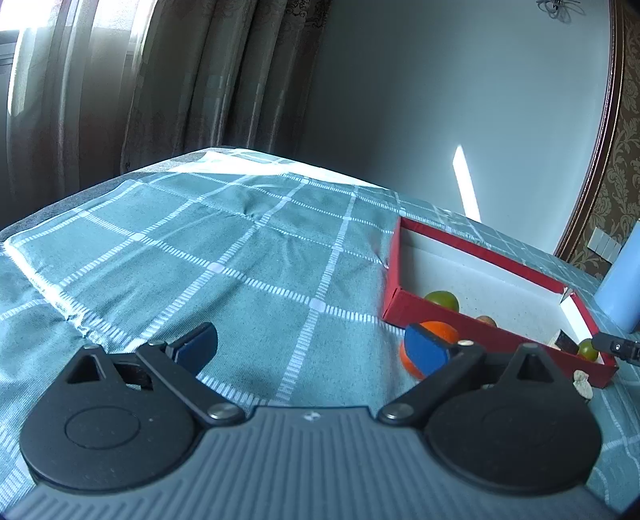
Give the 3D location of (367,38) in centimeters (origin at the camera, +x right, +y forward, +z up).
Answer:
(23.8, 101.0, 91.4)

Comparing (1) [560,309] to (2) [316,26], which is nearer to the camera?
(1) [560,309]

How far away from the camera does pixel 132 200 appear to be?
1.011 ft

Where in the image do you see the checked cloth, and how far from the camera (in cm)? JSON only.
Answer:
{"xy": [224, 256], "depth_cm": 26.1}

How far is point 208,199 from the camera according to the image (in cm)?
35.6

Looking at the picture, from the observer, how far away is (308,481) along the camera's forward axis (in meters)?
0.041

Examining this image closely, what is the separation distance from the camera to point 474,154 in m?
0.997

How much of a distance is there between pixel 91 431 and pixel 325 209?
405 millimetres

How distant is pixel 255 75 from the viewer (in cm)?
85.8

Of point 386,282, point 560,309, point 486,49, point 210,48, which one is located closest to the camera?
point 386,282

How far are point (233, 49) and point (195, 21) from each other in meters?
0.150

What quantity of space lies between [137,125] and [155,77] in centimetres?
14.3

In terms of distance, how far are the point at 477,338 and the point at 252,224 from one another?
0.255 meters

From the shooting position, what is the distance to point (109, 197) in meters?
0.303

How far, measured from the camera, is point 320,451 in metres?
0.049

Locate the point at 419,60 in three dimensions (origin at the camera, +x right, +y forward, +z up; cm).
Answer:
(43.5, 96.4, 77.8)

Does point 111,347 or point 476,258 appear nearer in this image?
point 111,347

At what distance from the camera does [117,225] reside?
0.848ft
